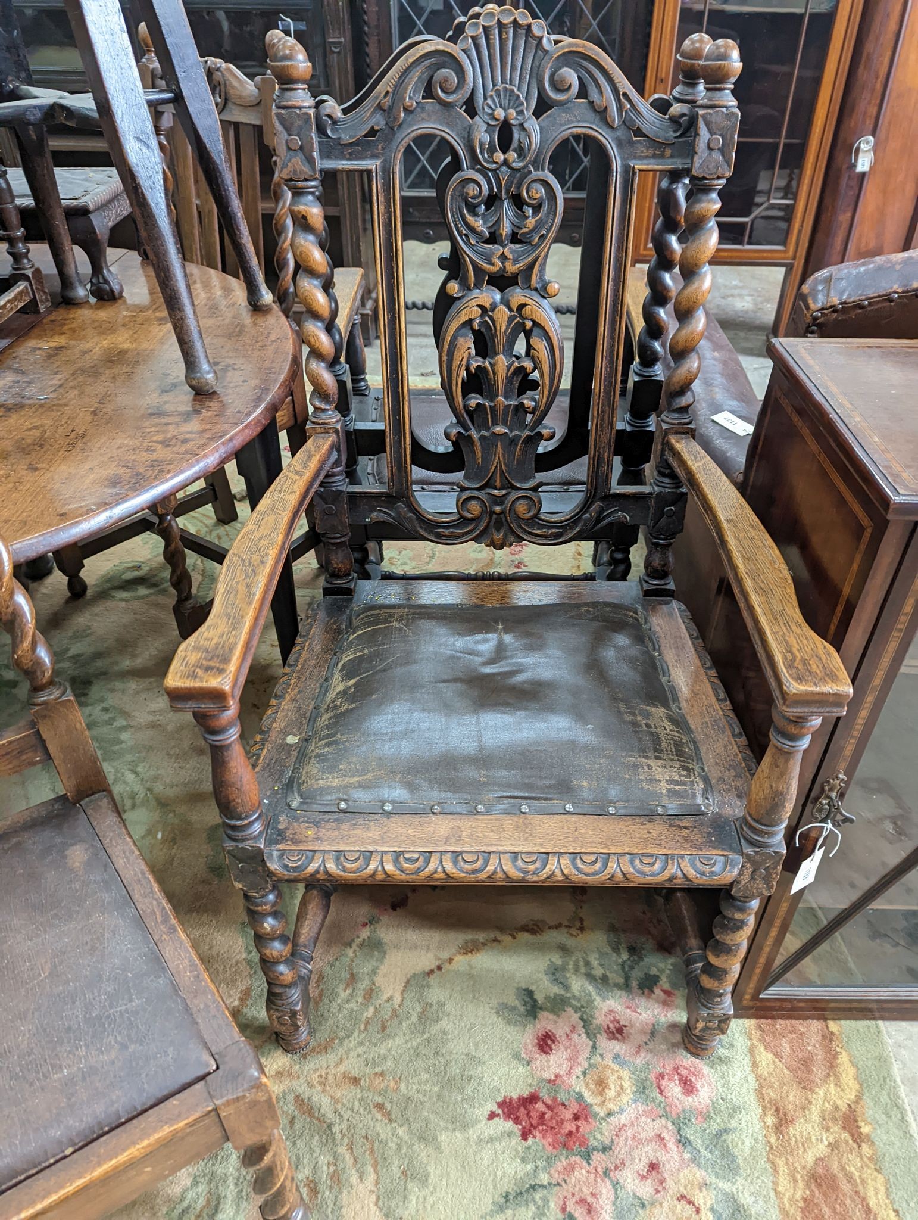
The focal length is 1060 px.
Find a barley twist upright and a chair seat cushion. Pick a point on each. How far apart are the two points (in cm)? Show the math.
Barley twist upright: pixel (700, 208), depth ≈ 124.7 cm
Chair seat cushion: pixel (501, 741), depth ≈ 123.0 cm
Offset across the image ≈ 67.0 cm
Depth offset = 124.7 − 123.0 = 1.7 cm
Straight-line distance = √(offset across the image² + depth offset²) = √(67.0² + 1.7²) = 67.0 cm
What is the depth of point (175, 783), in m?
1.765
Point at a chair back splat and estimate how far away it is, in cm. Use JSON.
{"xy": [506, 265], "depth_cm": 128.5}
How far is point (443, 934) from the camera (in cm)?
152.4
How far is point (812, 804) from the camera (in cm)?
119.3
